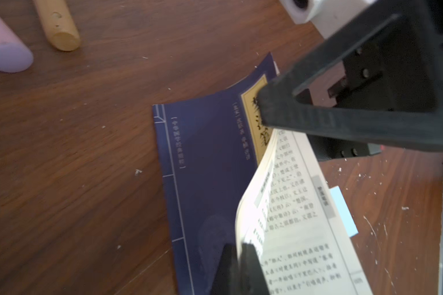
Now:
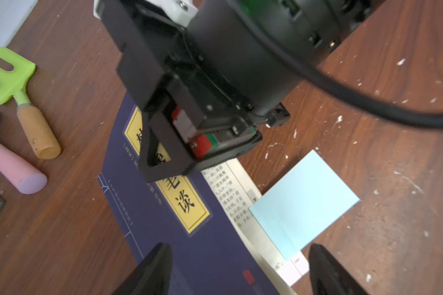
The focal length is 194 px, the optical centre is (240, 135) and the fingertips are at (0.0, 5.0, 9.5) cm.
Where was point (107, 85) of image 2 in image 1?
[164, 30]
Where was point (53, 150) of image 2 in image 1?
[72, 42]
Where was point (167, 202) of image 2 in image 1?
[256, 161]
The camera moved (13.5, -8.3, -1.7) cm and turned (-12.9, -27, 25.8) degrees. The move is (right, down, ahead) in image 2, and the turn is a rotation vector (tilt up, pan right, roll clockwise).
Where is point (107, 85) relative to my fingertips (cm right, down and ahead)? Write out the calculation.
Match in image 1: (164, 30)
Lens distortion: small
With the camera's turn undone = (164, 30) rotated by (12.9, 27, -25.8) degrees = (205, 11)
Parallax in x = 205 − 107 = 98 px
Pixels from centre = 205 − 240 = -35 px
Depth = (focal length × move right − pixels from centre × move ahead) ÷ parallax = (194 × 13.5 − (-35) × (-1.7)) ÷ 98 = (2619 − 59.5) ÷ 98 = 2559.5 ÷ 98 = 26.1 cm
Right of the camera ≈ -17.9 cm
Down from the camera ≈ -6.4 cm
Offset = (right, down, depth) − fingertips = (-17.9, -6.4, 26.1) − (0.0, 5.0, 9.5) = (-17.9, -11.4, 16.6) cm
Would closing now pinch that exact spot? no
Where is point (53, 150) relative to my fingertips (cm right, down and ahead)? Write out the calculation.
Match in image 1: (72, 42)
Lens distortion: small
With the camera's turn undone = (72, 42) rotated by (12.9, 27, -25.8) degrees = (157, 70)
Parallax in x = 157 − 53 = 104 px
Pixels from centre = 157 − 240 = -83 px
Depth = (focal length × move right − pixels from centre × move ahead) ÷ parallax = (194 × 13.5 − (-83) × (-1.7)) ÷ 104 = (2619 − 141.1) ÷ 104 = 2477.9 ÷ 104 = 23.8 cm
Right of the camera ≈ -23.0 cm
Down from the camera ≈ 1.7 cm
Offset = (right, down, depth) − fingertips = (-23.0, 1.7, 23.8) − (0.0, 5.0, 9.5) = (-23.0, -3.3, 14.3) cm
Would closing now pinch that exact spot? no
